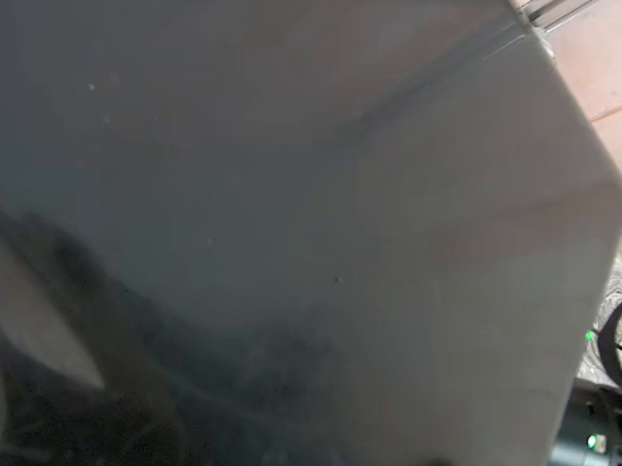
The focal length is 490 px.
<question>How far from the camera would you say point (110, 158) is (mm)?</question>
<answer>84</answer>
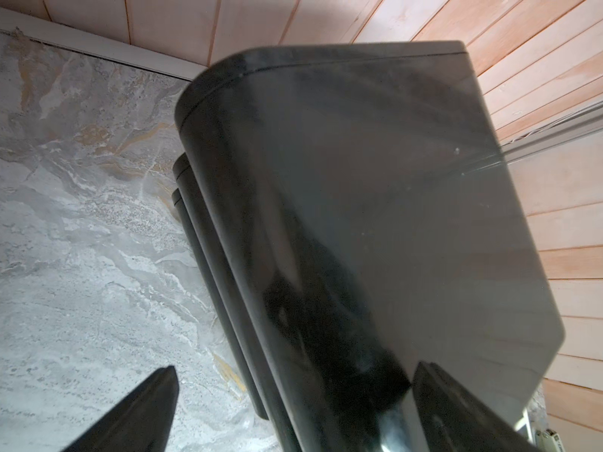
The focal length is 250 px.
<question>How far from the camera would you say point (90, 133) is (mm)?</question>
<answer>217</answer>
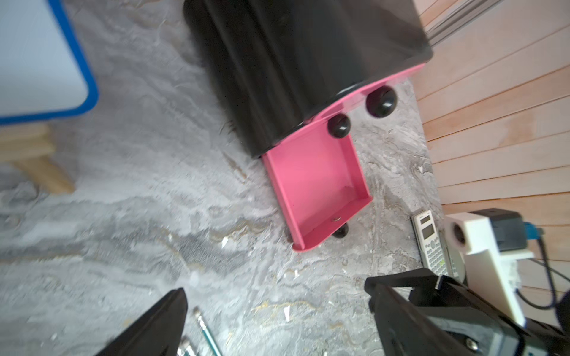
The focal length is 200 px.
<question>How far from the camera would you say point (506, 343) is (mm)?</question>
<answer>147</answer>
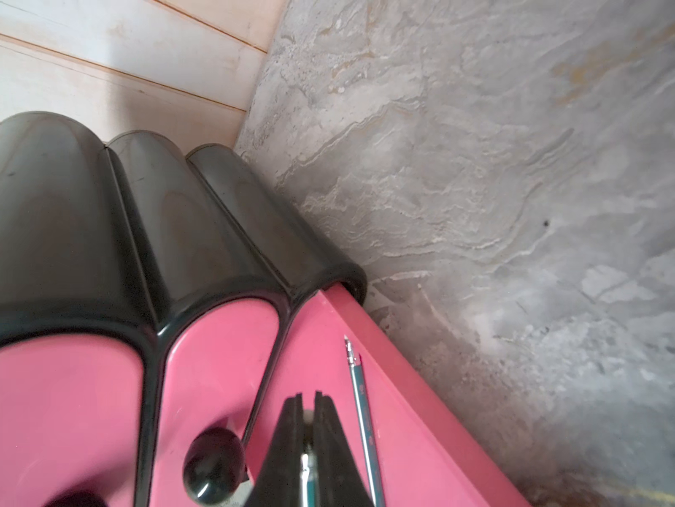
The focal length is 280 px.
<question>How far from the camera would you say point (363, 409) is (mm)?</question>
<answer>167</answer>
